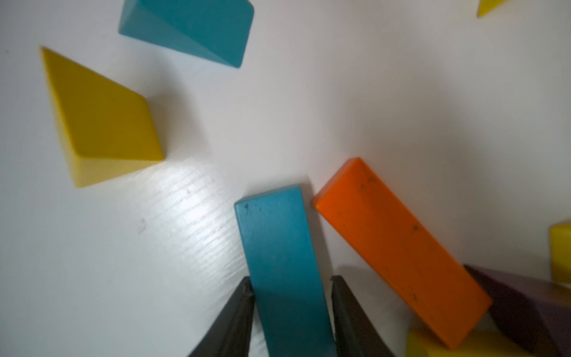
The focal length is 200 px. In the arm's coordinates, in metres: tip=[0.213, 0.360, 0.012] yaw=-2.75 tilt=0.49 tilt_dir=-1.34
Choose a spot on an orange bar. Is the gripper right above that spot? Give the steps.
Orange bar: at (398, 247)
Where the gripper would land: (290, 289)
Error right in the image ≈ 0.050 m
Error up in the image ≈ 0.021 m
Image right, in the arm's axes = (cos(yaw), sin(yaw)) = (cos(-2.75), sin(-2.75)) = (-0.924, -0.382)
Image up, in the arm's axes = (-sin(yaw), cos(yaw)) = (0.382, -0.924)
Move = error right × image right + error up × image up = 0.050 × (-0.924, -0.382) + 0.021 × (0.382, -0.924) = (-0.038, -0.039) m
Target = tip + move = (0.213, 0.360) + (-0.038, -0.039) = (0.175, 0.321) m
Length of the move = √((-0.038)² + (-0.039)²) = 0.054 m
Lined up (within 0.02 m)? 0.054 ≥ 0.02, so no
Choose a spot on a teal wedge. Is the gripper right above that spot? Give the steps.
Teal wedge: at (192, 27)
Where the gripper would land: (290, 289)
Error right in the image ≈ -0.041 m
Error up in the image ≈ 0.105 m
Image right, in the arm's axes = (cos(yaw), sin(yaw)) = (cos(-2.75), sin(-2.75)) = (-0.924, -0.382)
Image up, in the arm's axes = (-sin(yaw), cos(yaw)) = (0.382, -0.924)
Move = error right × image right + error up × image up = -0.041 × (-0.924, -0.382) + 0.105 × (0.382, -0.924) = (0.078, -0.081) m
Target = tip + move = (0.213, 0.360) + (0.078, -0.081) = (0.291, 0.279) m
Length of the move = √(0.078² + (-0.081)²) = 0.112 m
Lined up (within 0.02 m)? 0.112 ≥ 0.02, so no
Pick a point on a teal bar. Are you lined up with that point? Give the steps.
Teal bar: at (277, 247)
Where the gripper would land: (290, 289)
Error right in the image ≈ -0.006 m
Error up in the image ≈ 0.021 m
Image right, in the arm's axes = (cos(yaw), sin(yaw)) = (cos(-2.75), sin(-2.75)) = (-0.924, -0.382)
Image up, in the arm's axes = (-sin(yaw), cos(yaw)) = (0.382, -0.924)
Move = error right × image right + error up × image up = -0.006 × (-0.924, -0.382) + 0.021 × (0.382, -0.924) = (0.014, -0.017) m
Target = tip + move = (0.213, 0.360) + (0.014, -0.017) = (0.227, 0.343) m
Length of the move = √(0.014² + (-0.017)²) = 0.022 m
Lined up (within 0.02 m)? 0.022 ≥ 0.02, so no
